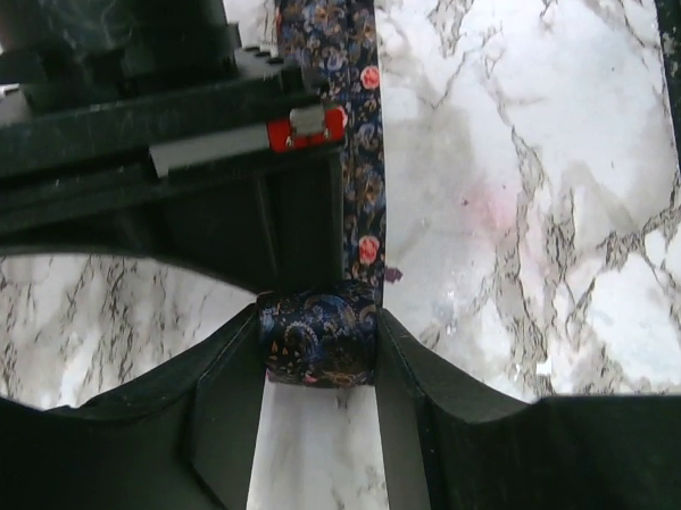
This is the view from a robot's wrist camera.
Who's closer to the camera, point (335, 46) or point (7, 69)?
Point (7, 69).
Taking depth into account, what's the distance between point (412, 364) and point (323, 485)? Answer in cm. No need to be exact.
Approx. 11 cm.
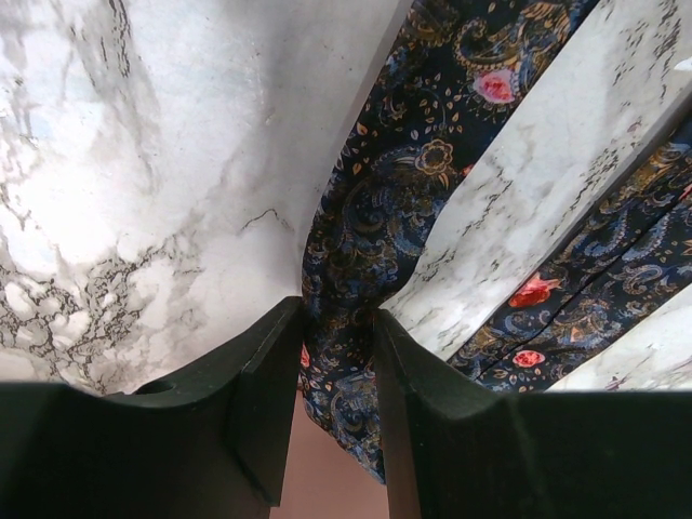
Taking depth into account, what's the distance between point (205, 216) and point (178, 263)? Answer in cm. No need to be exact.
Approx. 3 cm.
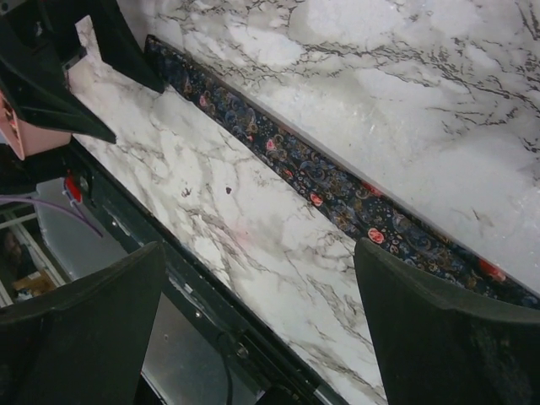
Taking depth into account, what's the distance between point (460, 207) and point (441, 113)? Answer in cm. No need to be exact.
Approx. 6 cm.
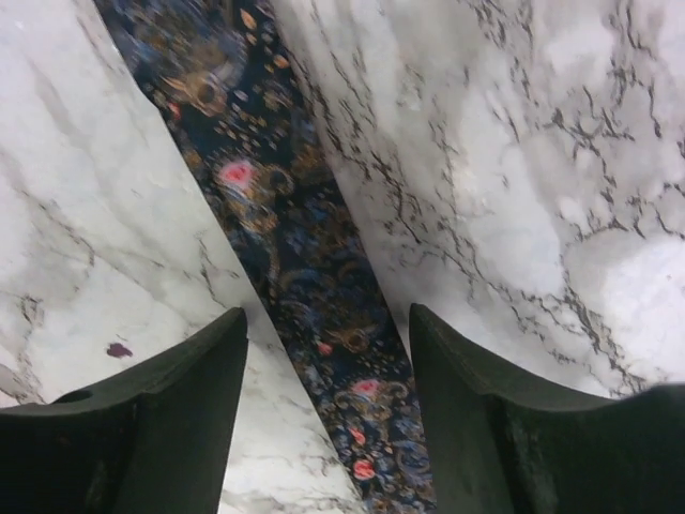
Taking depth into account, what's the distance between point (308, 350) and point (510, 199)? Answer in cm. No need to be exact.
Approx. 9 cm.
